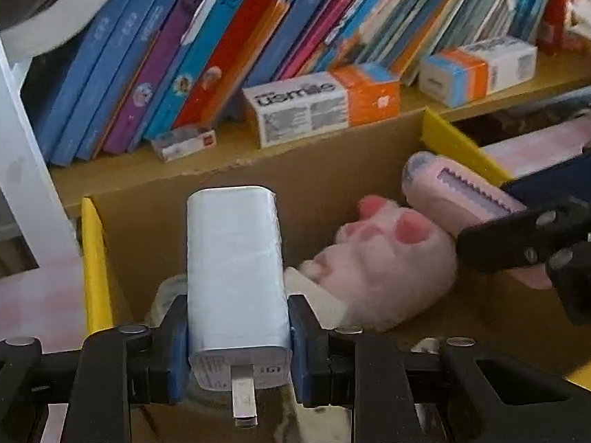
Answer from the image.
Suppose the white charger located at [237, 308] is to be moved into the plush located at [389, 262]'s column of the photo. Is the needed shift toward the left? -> no
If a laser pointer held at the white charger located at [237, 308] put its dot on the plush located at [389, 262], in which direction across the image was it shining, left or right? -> right
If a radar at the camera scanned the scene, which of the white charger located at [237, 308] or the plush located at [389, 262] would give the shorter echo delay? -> the white charger
